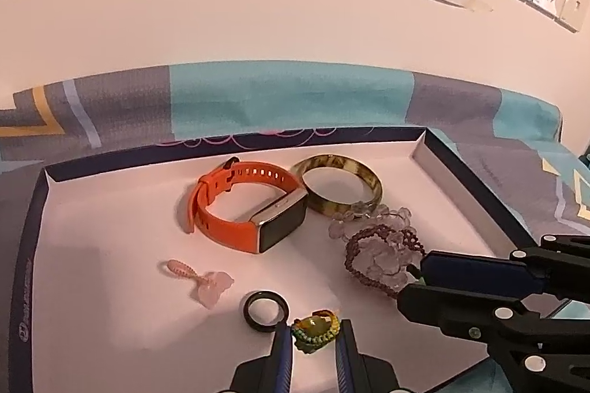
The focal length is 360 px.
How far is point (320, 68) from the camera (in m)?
0.31
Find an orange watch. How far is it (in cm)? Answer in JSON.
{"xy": [277, 220], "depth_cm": 18.9}
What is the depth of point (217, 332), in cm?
16.0
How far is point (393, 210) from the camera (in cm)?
24.7
